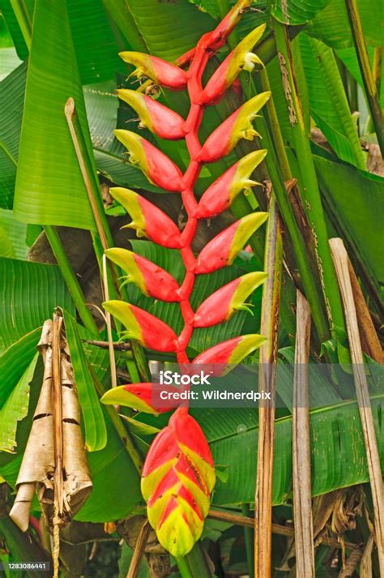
Query: how far is the plant stem at (308, 179) from the dried leaf sheath at (45, 444) in real life
Result: about 51 cm
